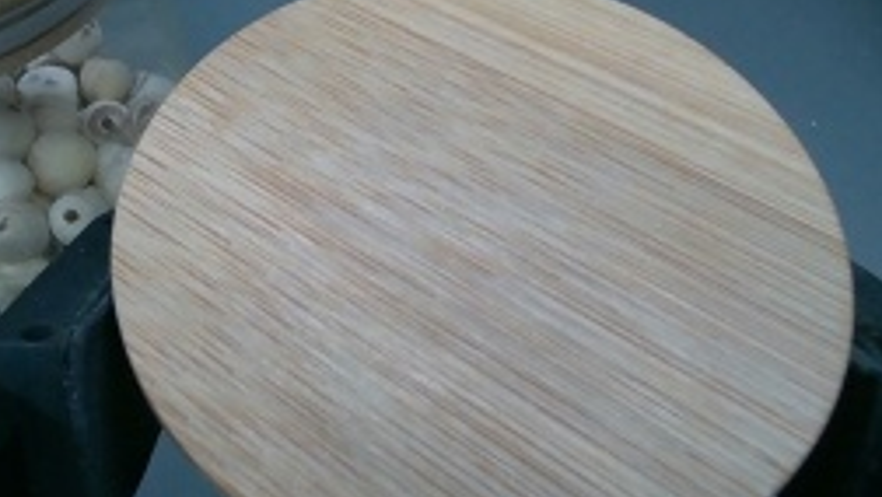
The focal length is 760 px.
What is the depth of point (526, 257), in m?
0.063
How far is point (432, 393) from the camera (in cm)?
5.5
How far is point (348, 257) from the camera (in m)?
0.061
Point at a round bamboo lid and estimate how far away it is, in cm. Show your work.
Position in the image: (481, 264)
Edges: (124, 329), (840, 240)
Apparent size = √((840 − 124)² + (329 − 240)²) = 722 px
True size ≈ 5.8 cm
Distance from the camera = focal length × true size ÷ apparent size = 760 × 5.8 ÷ 722 = 6.1 cm
